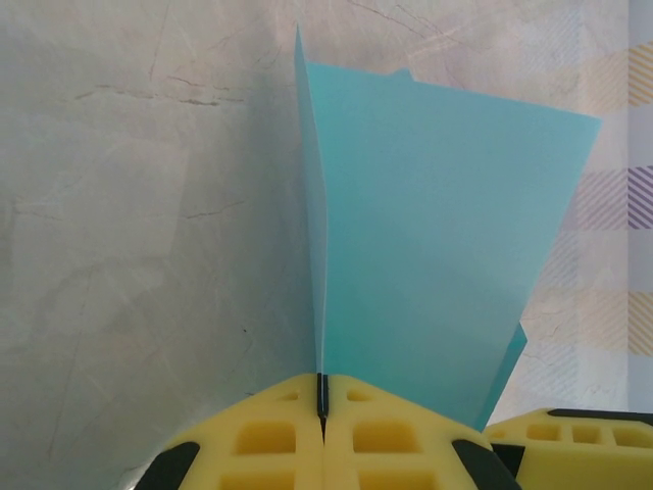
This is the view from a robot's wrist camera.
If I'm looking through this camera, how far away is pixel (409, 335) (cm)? The camera is 14.9 centimeters from pixel (409, 335).
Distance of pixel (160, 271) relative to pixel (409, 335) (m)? That's roughly 0.095 meters.
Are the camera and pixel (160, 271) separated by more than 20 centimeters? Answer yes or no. no
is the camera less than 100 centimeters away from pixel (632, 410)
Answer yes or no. yes
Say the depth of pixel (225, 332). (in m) Somewhere near 0.102 meters.
